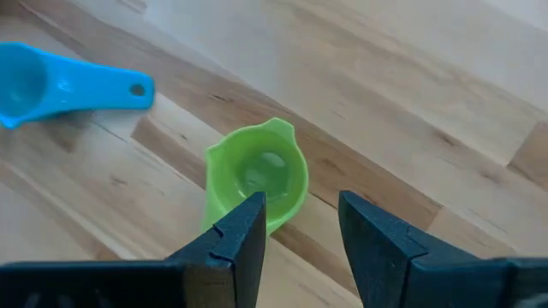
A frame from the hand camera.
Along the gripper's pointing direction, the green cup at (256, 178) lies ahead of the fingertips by 95 mm.
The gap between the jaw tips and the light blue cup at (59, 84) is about 216 mm.
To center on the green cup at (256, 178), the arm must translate left.
